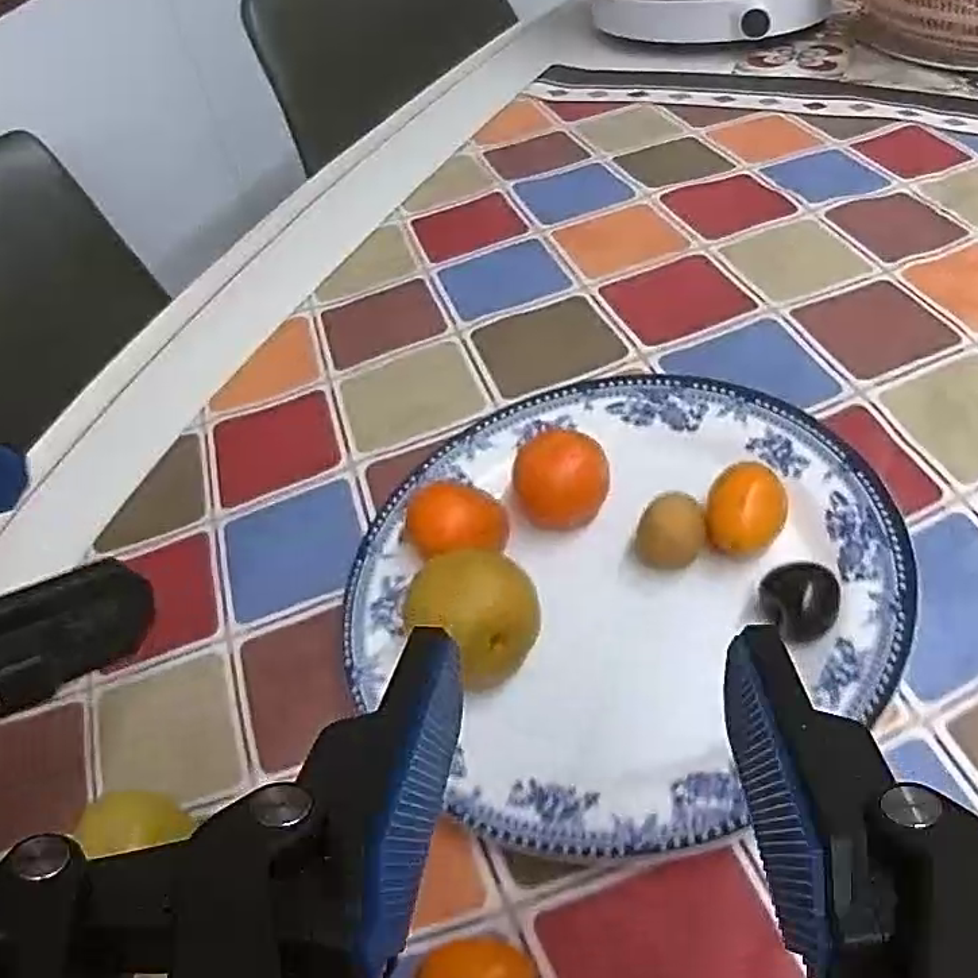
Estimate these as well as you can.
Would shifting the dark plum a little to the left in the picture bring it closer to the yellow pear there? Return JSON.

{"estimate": "yes"}

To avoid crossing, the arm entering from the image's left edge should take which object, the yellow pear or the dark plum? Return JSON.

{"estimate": "the yellow pear"}

